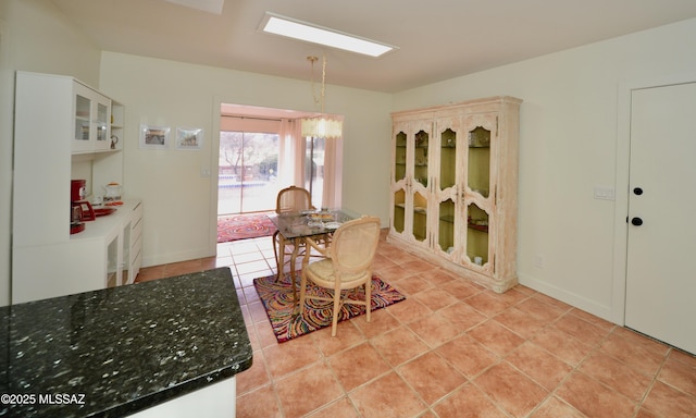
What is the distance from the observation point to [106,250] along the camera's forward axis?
6.98 feet

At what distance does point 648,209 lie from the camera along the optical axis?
2393 mm

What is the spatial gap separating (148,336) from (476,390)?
6.16ft

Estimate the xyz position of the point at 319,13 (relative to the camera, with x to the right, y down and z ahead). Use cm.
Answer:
(-22, -149, 223)

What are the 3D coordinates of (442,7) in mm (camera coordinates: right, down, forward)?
(683, -1464, 2113)

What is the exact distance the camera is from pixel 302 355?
6.93ft

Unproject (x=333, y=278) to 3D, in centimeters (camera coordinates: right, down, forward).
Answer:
(-12, 57, 242)

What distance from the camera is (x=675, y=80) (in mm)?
2217

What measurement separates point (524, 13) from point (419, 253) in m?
2.84

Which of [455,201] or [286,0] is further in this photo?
[455,201]

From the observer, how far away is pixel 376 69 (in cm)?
362

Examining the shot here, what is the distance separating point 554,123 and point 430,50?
1.45m

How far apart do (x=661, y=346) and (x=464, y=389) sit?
178cm

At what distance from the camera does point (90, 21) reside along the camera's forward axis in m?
2.51

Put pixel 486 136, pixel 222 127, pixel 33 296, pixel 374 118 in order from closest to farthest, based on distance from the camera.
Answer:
pixel 33 296 < pixel 486 136 < pixel 374 118 < pixel 222 127

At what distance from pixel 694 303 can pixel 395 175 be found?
3.22m

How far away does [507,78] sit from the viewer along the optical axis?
10.9 ft

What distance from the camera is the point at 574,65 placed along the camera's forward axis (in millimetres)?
2768

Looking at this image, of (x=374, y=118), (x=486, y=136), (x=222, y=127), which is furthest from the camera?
(x=222, y=127)

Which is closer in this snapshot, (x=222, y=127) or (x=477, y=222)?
(x=477, y=222)

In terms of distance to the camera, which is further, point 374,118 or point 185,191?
point 374,118

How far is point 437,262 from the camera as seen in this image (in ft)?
12.5

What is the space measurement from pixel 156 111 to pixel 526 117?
424 cm
